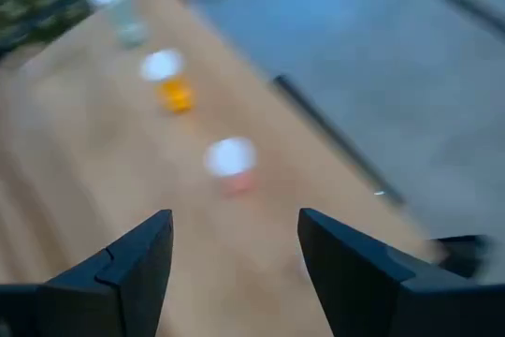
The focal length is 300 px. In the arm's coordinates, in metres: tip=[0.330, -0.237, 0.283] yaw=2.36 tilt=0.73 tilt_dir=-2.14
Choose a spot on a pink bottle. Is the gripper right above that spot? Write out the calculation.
Pink bottle: pixel (232, 161)
Going straight down, the gripper lands at: (257, 254)
Error right in the image ~ -0.013 m
Error up in the image ~ 0.054 m
Image right, in the arm's axes = (cos(yaw), sin(yaw)) = (cos(2.36), sin(2.36)) = (-0.710, 0.704)
Image up, in the arm's axes = (-sin(yaw), cos(yaw)) = (-0.704, -0.710)
Move = error right * image right + error up * image up = -0.013 * (-0.710, 0.704) + 0.054 * (-0.704, -0.710) = (-0.029, -0.047) m
Target = tip + move = (0.330, -0.237) + (-0.029, -0.047) = (0.301, -0.284) m
Distance to move = sqrt((-0.029)**2 + (-0.047)**2) = 0.055 m
Lined up (within 0.02 m)? 0.055 >= 0.02, so no
